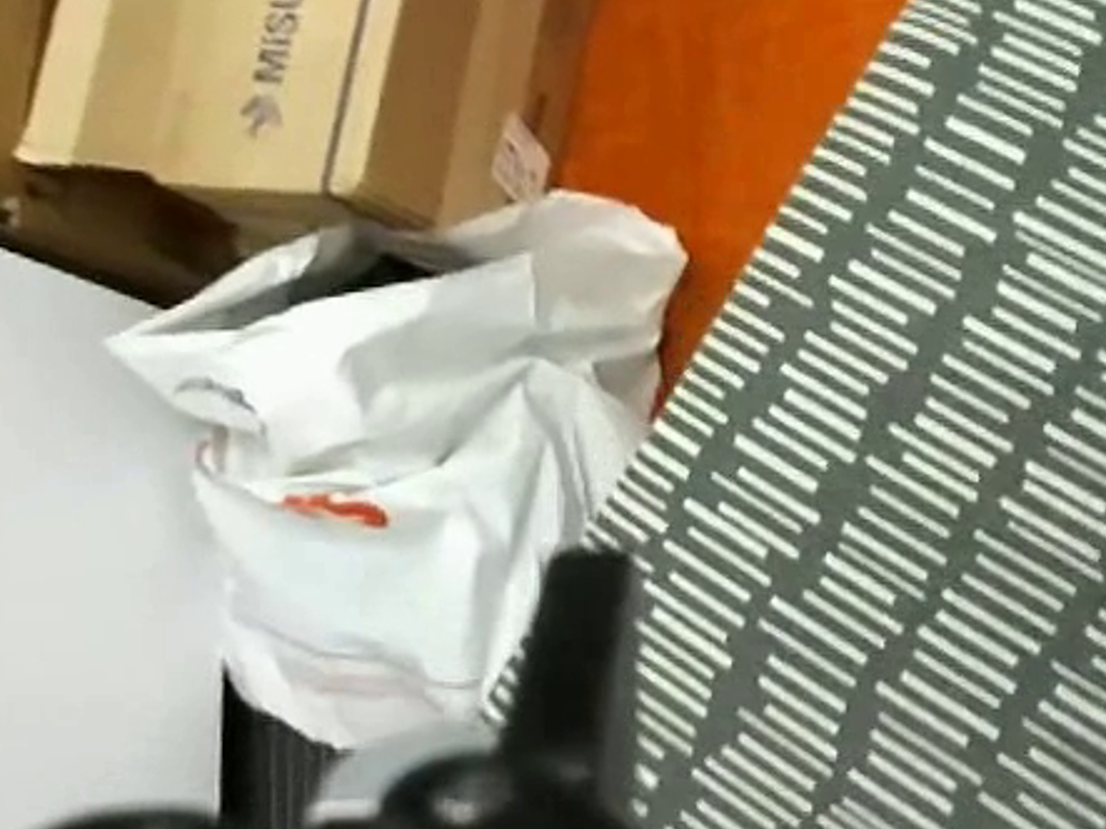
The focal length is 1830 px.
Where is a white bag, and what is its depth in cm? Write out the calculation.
Location: (425, 410)
Edge pixels: (218, 538), (655, 382)
Size in the image = sqrt((655 - 218)**2 + (538 - 382)**2) = 464 px
Physical size ~ 25.8 cm
Distance from the camera = focal length * physical size / size in the image = 1830 * 25.8 / 464 = 101.8 cm
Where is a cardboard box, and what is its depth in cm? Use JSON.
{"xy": [315, 48], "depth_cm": 101.9}
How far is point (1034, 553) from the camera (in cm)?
44.5
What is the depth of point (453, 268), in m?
1.099
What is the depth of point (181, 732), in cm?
107.1
